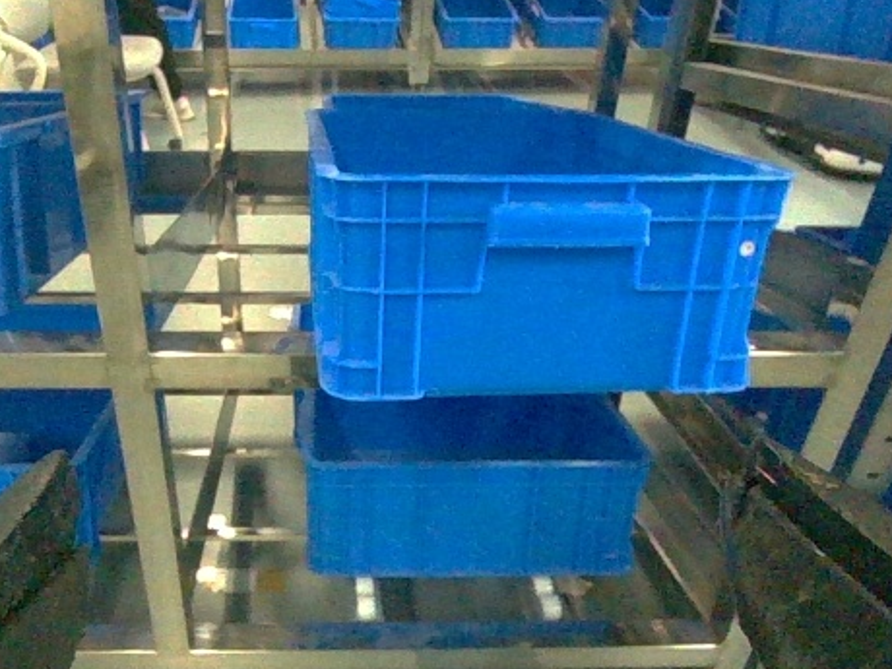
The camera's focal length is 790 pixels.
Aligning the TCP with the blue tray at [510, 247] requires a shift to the right.
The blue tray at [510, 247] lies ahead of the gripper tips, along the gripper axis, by 16 in.
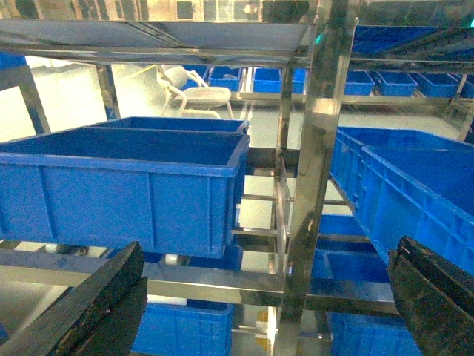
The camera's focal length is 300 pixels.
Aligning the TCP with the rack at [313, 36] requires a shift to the right.
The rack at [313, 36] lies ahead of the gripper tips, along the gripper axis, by 10 in.
